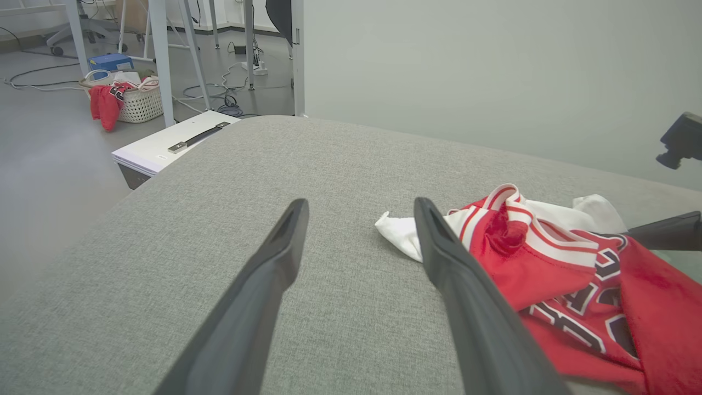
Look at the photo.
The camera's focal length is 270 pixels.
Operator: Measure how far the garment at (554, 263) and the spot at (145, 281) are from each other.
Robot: Roughly 31.8 cm.
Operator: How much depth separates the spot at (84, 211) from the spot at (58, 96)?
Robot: About 63.6 cm further away.
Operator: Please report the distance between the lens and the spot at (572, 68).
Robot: Around 52.4 cm.
